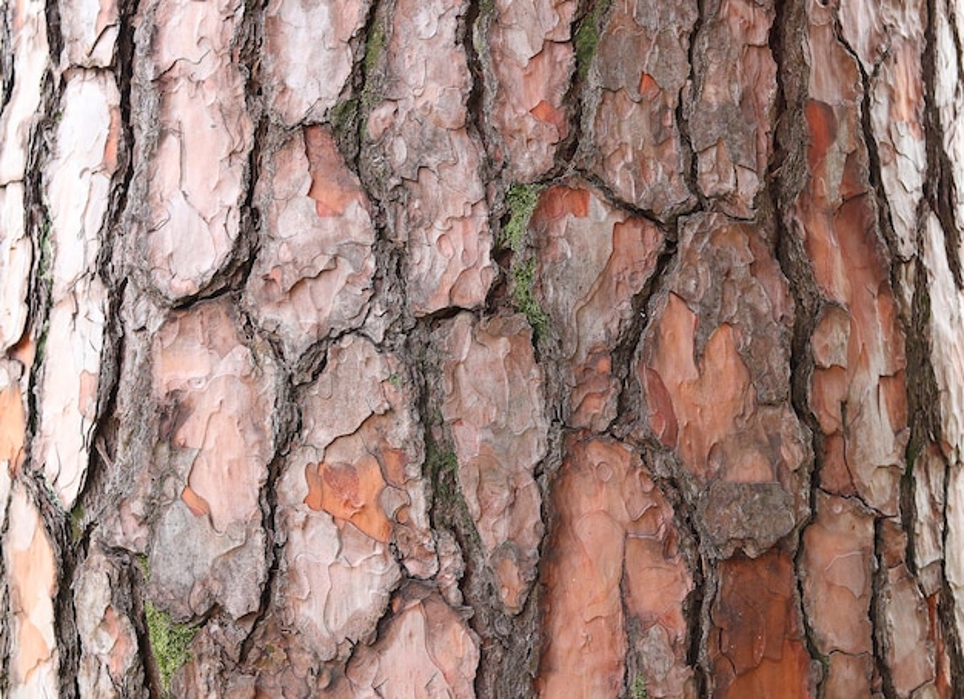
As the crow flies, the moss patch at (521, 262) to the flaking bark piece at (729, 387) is 5.0 inches.
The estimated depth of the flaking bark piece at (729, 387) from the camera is 35.2 inches.
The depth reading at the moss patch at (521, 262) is 34.9 inches.
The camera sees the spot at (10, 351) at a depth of 39.2 inches.
